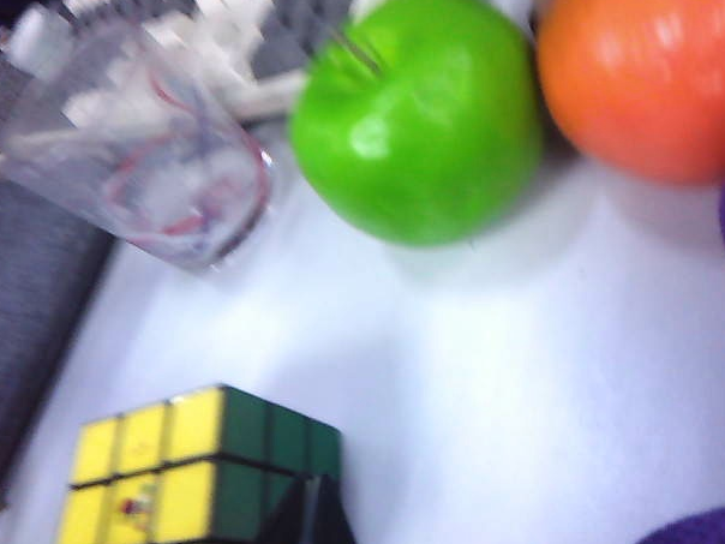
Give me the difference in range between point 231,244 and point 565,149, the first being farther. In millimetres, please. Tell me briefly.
Relative to the camera, point 231,244 is deeper than point 565,149 by 63 mm.
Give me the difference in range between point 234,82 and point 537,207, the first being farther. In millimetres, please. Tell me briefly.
Relative to the camera, point 234,82 is deeper than point 537,207 by 70 mm.
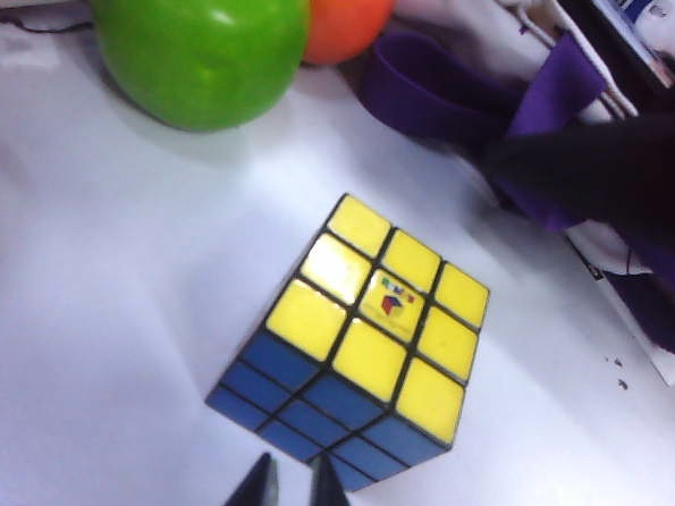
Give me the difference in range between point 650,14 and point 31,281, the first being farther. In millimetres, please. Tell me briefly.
Relative to the camera, point 650,14 is deeper than point 31,281 by 209 mm.
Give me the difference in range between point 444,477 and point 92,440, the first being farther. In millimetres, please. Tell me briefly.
Relative to the camera, point 444,477 is deeper than point 92,440 by 40 mm.
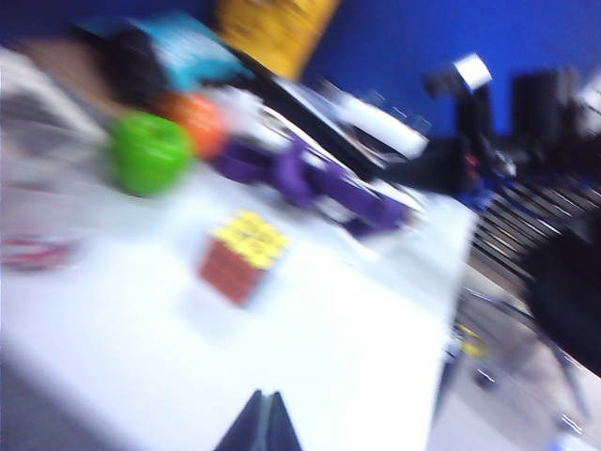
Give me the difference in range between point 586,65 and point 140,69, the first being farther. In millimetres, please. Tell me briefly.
Relative to the camera, point 586,65 is deeper than point 140,69 by 147 mm.
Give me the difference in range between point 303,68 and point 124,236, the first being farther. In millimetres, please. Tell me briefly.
Relative to the camera, point 303,68 is deeper than point 124,236 by 401 mm.
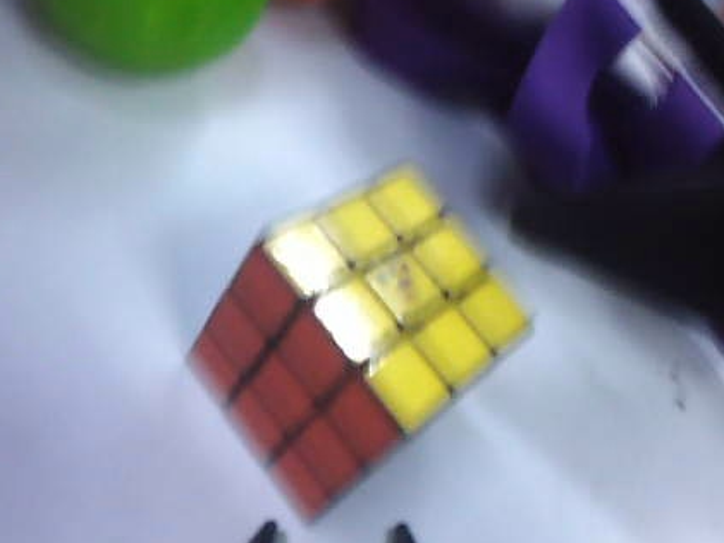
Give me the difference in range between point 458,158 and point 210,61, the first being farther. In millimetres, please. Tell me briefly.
Relative to the camera, point 458,158 is deeper than point 210,61 by 54 mm.
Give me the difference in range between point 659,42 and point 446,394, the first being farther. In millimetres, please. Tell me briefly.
Relative to the camera, point 659,42 is deeper than point 446,394 by 115 mm.
